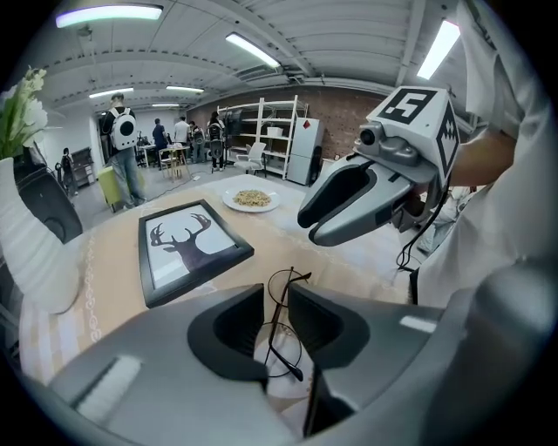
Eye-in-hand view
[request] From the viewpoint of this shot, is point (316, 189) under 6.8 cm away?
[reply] Nope.
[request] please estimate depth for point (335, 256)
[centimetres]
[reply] 20.8
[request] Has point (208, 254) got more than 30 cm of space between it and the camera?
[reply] Nope.
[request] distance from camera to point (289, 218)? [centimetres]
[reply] 29.2
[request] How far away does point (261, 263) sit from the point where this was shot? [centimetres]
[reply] 18.2
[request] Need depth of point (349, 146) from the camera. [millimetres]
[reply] 2417
